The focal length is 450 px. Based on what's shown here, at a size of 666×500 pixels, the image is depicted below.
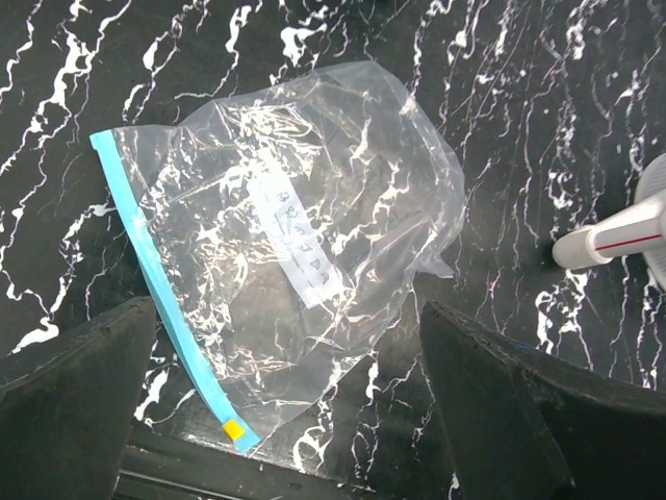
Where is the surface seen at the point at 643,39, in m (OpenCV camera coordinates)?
(0.384, -0.262, 0.592)

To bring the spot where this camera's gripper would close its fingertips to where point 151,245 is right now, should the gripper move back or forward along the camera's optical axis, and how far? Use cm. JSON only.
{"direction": "forward", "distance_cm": 17.1}

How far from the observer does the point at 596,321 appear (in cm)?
47.5

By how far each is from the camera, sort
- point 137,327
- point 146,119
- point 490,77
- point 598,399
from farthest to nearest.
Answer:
point 490,77 > point 146,119 > point 137,327 > point 598,399

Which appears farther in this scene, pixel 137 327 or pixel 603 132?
pixel 603 132

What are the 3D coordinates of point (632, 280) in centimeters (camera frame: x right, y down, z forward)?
(31.6, 3.3, 50.3)

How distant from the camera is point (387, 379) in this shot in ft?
1.258

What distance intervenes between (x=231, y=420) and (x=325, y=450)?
0.086 meters

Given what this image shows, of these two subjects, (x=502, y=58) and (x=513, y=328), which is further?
(x=502, y=58)

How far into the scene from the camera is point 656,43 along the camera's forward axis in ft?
1.962

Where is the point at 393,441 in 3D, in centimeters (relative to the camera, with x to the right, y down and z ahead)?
(5.0, 15.8, 37.5)

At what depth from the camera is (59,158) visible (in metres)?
0.325

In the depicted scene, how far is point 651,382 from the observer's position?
484 mm

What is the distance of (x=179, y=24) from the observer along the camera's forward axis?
380mm

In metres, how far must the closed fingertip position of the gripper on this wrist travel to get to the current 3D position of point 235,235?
0.225

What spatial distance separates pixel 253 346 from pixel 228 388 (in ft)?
0.120

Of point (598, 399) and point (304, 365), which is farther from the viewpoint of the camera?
point (304, 365)

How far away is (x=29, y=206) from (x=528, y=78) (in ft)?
1.651

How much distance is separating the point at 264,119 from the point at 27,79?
0.188 m

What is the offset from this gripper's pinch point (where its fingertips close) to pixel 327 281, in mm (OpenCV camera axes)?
(10, 8, 233)

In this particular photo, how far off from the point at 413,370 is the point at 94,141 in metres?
0.318

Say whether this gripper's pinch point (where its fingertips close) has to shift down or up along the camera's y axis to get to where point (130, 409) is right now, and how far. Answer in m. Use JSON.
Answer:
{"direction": "down", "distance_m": 0.026}

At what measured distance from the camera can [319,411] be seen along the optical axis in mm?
358

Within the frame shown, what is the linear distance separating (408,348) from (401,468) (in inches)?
3.83

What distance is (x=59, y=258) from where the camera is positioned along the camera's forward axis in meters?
0.312

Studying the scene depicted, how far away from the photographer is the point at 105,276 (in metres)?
0.321

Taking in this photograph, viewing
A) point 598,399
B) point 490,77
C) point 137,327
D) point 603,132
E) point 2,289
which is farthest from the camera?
point 603,132
